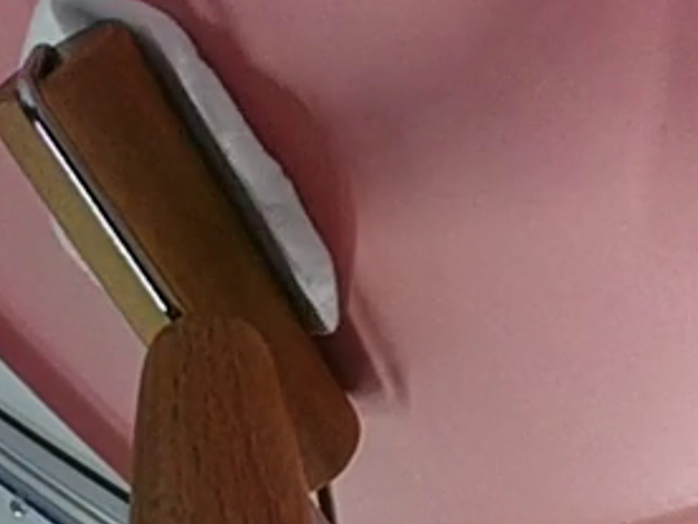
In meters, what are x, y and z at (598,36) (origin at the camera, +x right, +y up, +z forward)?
(0.033, 0.030, 0.111)

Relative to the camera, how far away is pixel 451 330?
0.549ft

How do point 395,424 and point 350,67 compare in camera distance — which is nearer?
point 350,67

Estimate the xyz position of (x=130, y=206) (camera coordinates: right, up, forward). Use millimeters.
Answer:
(-37, 9, 143)

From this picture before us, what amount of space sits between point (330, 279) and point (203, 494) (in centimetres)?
6.7

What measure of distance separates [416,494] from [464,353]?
0.064 m

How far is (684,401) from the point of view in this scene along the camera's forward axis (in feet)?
0.472

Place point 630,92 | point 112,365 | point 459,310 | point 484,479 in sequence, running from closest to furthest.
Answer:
point 630,92, point 459,310, point 484,479, point 112,365

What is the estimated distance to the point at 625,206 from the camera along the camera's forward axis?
0.413 ft

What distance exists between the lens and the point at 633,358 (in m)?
0.145

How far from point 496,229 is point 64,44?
0.265 feet

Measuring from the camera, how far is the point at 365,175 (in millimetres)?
154

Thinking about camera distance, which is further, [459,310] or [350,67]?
[459,310]

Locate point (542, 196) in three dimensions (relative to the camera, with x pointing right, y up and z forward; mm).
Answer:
(30, 10, 134)

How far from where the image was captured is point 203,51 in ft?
0.510

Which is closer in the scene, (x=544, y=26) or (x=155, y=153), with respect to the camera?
(x=544, y=26)

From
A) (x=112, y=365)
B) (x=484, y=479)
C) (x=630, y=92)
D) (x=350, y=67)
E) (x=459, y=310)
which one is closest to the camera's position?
(x=630, y=92)

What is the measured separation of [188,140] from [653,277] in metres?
0.082

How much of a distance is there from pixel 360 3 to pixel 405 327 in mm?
70

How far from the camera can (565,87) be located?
119 millimetres

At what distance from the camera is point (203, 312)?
14.9cm

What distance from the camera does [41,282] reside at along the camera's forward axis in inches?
10.53

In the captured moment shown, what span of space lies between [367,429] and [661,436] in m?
0.079
